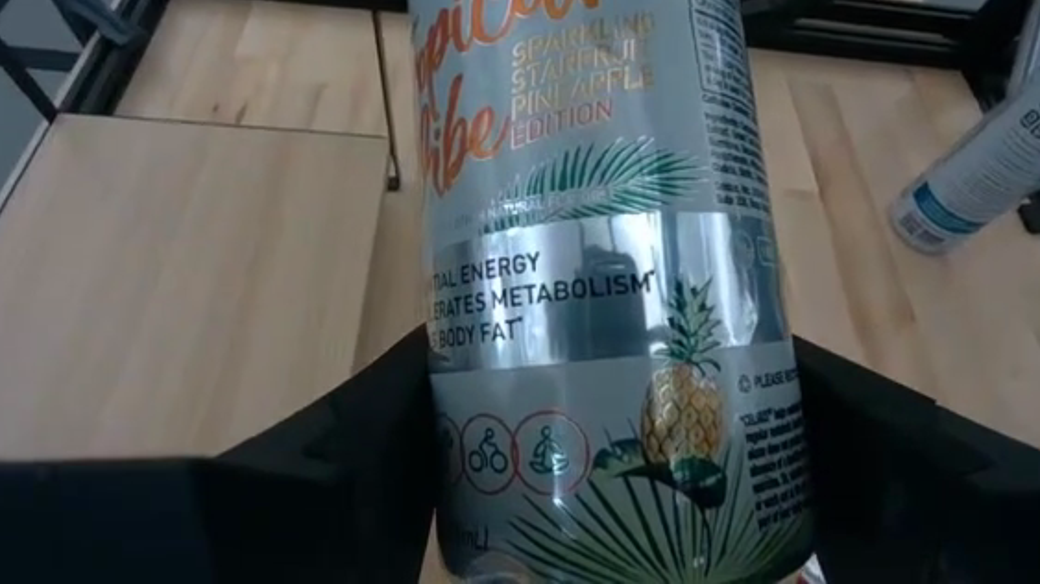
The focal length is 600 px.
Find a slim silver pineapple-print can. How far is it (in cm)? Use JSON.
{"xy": [612, 363], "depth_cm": 7.1}
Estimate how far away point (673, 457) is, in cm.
7.0
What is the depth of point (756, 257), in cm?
8.1
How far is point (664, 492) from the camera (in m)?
0.069
